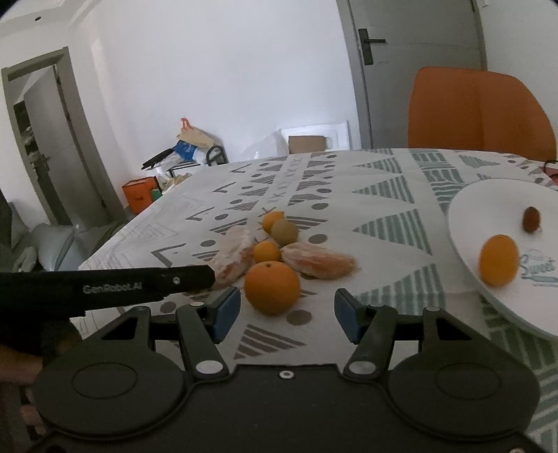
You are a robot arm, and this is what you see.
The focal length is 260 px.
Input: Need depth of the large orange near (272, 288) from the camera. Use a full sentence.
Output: Measured from the camera, the large orange near (272, 288) is 181 mm away.
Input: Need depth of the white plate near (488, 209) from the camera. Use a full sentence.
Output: Measured from the camera, the white plate near (488, 209) is 199 mm away.
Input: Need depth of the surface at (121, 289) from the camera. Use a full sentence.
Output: Measured from the camera, the surface at (121, 289) is 107 mm away.
